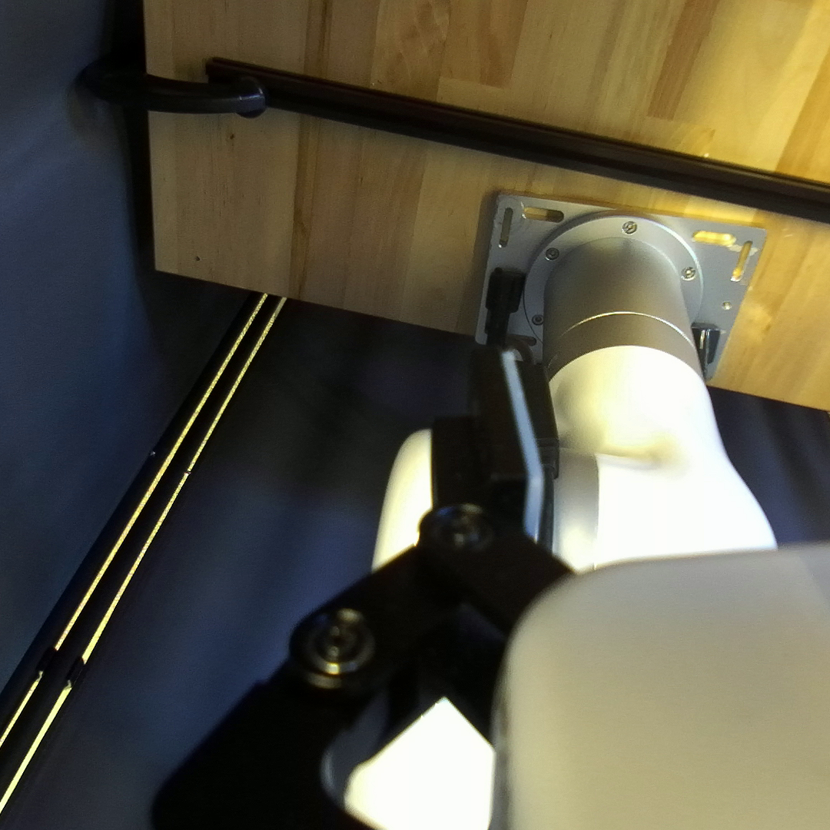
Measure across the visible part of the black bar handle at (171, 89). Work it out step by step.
Real size ≈ 12.0 cm
Opposite edges: (79, 76), (266, 104)
Size in pixels = √((266 − 79)² + (104 − 76)²) = 189 px
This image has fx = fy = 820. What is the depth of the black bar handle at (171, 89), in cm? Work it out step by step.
Distance from the camera = focal length × real size ÷ size in pixels = 820 × 12.0 ÷ 189 = 52.1 cm
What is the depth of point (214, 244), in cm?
61.9
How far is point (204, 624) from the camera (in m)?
0.708
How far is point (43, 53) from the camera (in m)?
0.474
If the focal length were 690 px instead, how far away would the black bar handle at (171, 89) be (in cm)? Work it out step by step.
Distance from the camera = focal length × real size ÷ size in pixels = 690 × 12.0 ÷ 189 = 43.8 cm
